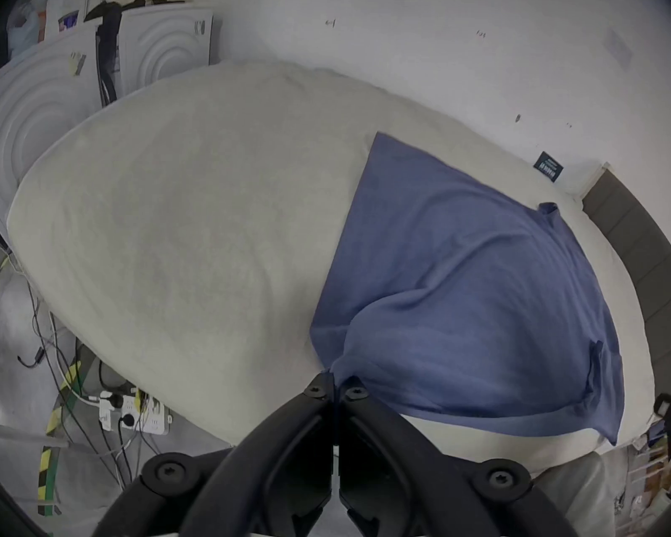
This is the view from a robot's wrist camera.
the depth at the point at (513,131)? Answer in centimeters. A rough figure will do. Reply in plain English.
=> The point at (513,131) lies at roughly 83 centimeters from the camera.
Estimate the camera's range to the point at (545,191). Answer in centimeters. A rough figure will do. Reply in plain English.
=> Relative to the camera, the point at (545,191) sits at a depth of 66 centimeters.
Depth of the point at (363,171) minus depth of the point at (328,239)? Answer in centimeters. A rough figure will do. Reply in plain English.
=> Along the optical axis, the point at (363,171) is offset behind the point at (328,239) by 8 centimeters.
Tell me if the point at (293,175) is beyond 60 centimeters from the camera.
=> no
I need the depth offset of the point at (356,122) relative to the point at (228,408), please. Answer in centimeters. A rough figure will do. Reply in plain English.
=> The difference in camera distance, the point at (356,122) minus the point at (228,408), is 30 centimeters.
